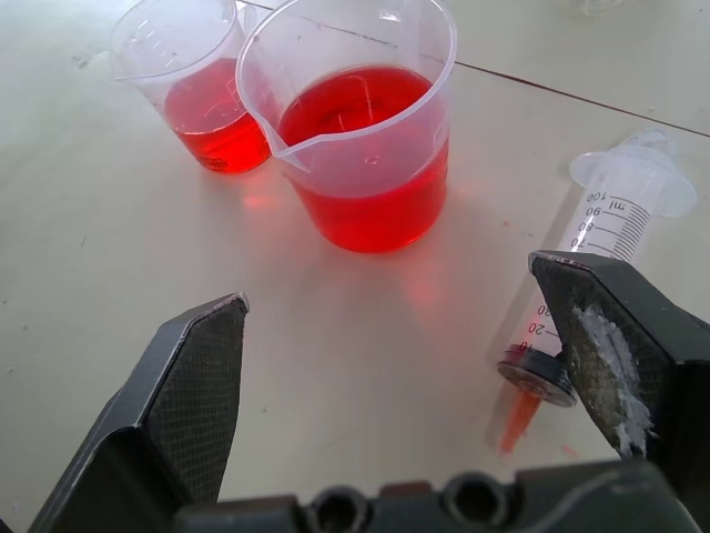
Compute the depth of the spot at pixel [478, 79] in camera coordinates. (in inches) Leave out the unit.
11
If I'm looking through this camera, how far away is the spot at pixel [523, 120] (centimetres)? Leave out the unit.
25
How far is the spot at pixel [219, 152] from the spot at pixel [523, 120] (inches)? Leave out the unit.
7
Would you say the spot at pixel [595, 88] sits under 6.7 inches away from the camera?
No
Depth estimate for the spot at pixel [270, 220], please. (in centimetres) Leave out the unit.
26
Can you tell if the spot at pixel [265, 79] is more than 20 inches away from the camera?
No
